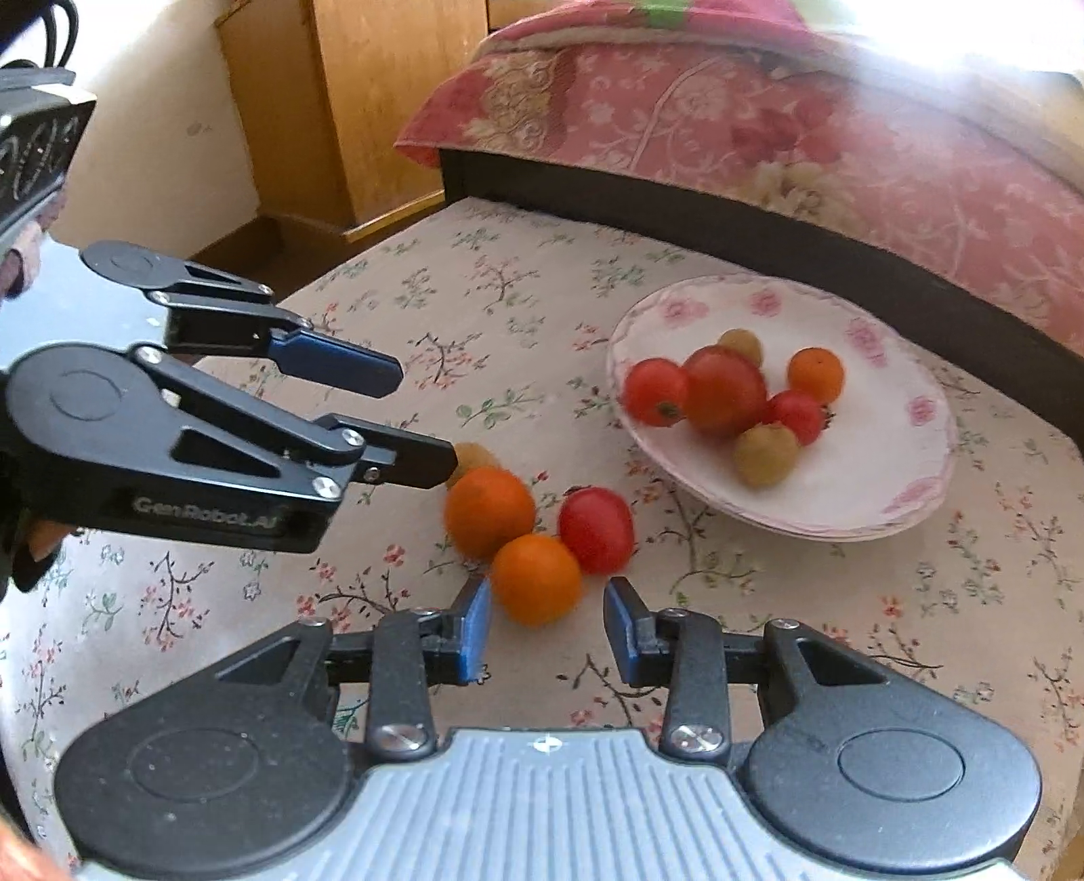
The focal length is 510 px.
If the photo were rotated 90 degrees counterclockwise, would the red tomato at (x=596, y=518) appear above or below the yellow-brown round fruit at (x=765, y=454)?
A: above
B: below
B

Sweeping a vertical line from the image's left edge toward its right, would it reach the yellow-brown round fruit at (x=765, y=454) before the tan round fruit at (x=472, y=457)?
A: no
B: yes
A

